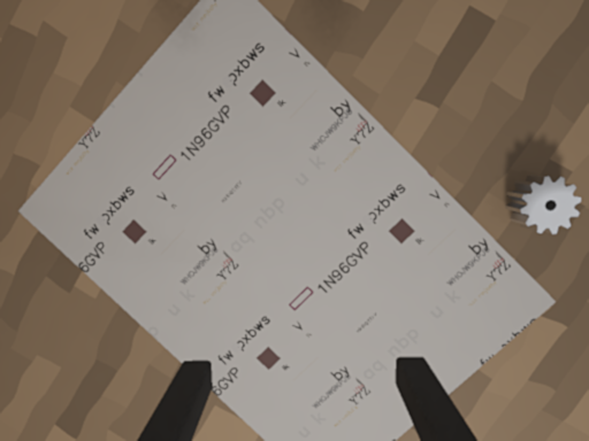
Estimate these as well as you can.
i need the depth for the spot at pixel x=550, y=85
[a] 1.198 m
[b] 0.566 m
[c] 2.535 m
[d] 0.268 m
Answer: d
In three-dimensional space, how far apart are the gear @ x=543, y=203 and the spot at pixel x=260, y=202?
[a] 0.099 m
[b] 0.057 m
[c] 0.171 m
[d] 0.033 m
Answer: c
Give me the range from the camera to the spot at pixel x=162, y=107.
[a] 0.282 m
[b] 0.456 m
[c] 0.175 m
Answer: a
